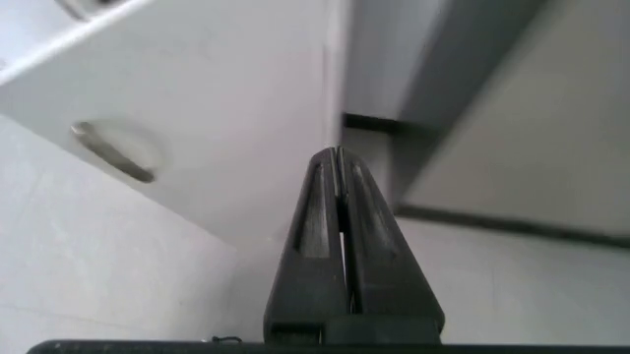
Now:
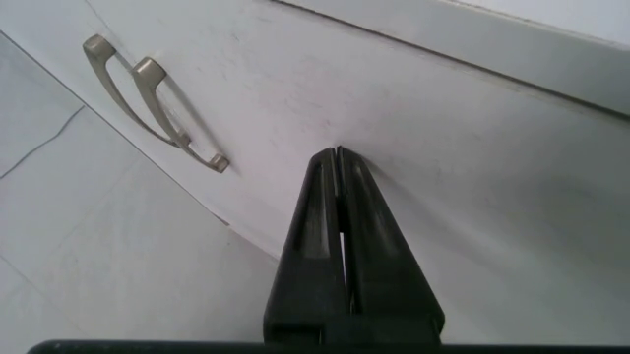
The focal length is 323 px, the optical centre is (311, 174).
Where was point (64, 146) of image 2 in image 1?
out of view
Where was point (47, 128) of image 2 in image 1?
out of view
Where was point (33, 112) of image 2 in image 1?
out of view
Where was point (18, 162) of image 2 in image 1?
out of view
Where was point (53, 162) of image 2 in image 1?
out of view
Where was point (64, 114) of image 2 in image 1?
out of view
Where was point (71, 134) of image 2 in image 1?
out of view
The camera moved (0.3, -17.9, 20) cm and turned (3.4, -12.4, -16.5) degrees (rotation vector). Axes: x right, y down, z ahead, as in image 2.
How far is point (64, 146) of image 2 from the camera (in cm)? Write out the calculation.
Match in image 1: out of view, so can't triangulate
Depth: about 105.0 cm
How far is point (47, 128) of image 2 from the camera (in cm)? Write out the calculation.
Match in image 1: out of view, so can't triangulate
Depth: about 109.7 cm
